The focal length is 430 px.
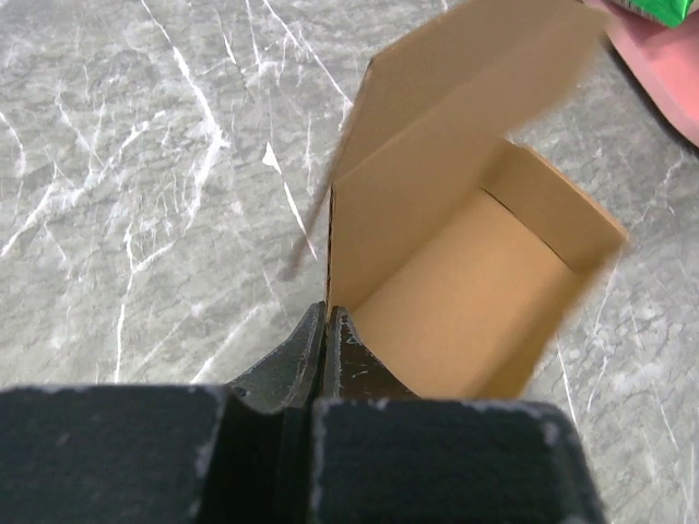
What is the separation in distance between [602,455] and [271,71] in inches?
14.66

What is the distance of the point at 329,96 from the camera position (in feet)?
1.153

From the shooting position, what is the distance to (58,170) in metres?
0.272

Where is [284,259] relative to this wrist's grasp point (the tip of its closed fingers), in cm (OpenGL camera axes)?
(-3.6, 2.1, -13.5)

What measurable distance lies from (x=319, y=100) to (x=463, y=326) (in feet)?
0.692

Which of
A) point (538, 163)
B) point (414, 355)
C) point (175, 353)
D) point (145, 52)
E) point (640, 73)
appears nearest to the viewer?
point (175, 353)

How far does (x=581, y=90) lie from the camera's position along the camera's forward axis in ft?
1.427

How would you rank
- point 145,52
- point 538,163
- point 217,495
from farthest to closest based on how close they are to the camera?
point 145,52
point 538,163
point 217,495

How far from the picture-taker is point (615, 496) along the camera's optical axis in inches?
10.64

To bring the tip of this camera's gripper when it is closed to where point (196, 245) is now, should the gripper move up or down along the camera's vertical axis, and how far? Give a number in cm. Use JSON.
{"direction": "up", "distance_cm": 3.0}

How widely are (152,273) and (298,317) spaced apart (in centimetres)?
9.3

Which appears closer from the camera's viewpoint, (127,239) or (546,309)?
(127,239)

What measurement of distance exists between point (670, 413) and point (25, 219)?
0.450 metres

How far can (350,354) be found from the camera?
9.9 cm

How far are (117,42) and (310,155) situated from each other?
173mm

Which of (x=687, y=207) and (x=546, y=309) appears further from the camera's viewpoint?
(x=687, y=207)

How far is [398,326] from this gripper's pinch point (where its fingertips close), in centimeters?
12.8

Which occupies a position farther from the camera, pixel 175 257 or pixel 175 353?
pixel 175 257

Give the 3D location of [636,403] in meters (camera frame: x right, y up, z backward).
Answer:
(0.205, -0.099, -0.301)

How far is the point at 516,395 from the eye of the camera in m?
0.266

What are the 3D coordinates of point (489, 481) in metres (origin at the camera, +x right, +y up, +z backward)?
(0.010, -0.015, -0.030)

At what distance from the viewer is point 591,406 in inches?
11.48

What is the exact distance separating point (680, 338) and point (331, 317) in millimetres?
338

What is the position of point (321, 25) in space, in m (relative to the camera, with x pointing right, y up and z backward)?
(-0.024, 0.216, -0.384)

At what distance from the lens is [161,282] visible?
0.851 feet

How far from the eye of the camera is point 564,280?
0.321m

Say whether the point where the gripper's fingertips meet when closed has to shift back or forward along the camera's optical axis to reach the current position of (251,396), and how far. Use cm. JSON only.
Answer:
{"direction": "back", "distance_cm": 7.6}
